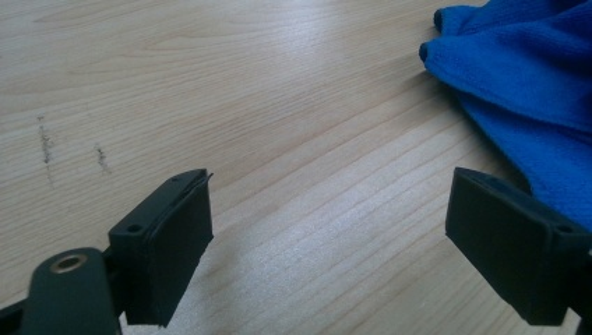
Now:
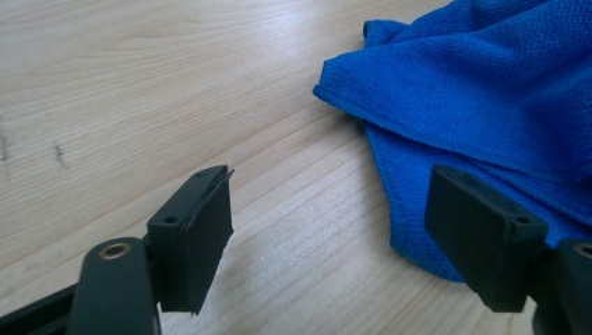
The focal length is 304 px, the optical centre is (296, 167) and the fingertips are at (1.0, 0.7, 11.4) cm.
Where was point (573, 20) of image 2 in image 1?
out of view
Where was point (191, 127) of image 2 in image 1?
[237, 133]
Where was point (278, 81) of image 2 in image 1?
[326, 87]
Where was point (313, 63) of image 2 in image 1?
[361, 69]
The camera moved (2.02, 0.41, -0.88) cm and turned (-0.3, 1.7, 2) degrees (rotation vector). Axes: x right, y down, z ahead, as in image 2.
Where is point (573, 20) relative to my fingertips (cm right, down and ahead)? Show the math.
In image 1: out of view, so can't triangulate
Depth by eye: about 12.6 cm
Right of the camera = (x - centre x) * depth / focal length = (573 - 296) * 12.6 / 304 = 11.5 cm
Down from the camera = (y - centre y) * depth / focal length = (20 - 167) * 12.6 / 304 = -6.1 cm
Offset = (right, down, depth) - fingertips = (11.5, -6.1, 12.6) - (1.0, 0.7, 11.4) = (10.5, -6.8, 1.2) cm
Between the fingers? no
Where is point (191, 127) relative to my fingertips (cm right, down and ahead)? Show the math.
In image 1: (237, 133)
Lens distortion: small
With the camera's turn undone = (237, 133) rotated by (0.3, -1.7, -2) degrees = (226, 133)
Parallax in x = 226 - 191 = 35 px
Pixels from centre = 226 - 296 = -70 px
Depth = (focal length * move right - pixels from centre * move ahead) / parallax = (304 * 2.02 - (-70) * (-0.88)) / 35 = (614.08 - 61.6) / 35 = 552.48 / 35 = 15.8 cm
Right of the camera = (x - centre x) * depth / focal length = (191 - 296) * 15.8 / 304 = -5.5 cm
Down from the camera = (y - centre y) * depth / focal length = (127 - 167) * 15.8 / 304 = -2.1 cm
Offset = (right, down, depth) - fingertips = (-5.5, -2.1, 15.8) - (1.0, 0.7, 11.4) = (-6.5, -2.8, 4.4) cm
Between the fingers? no
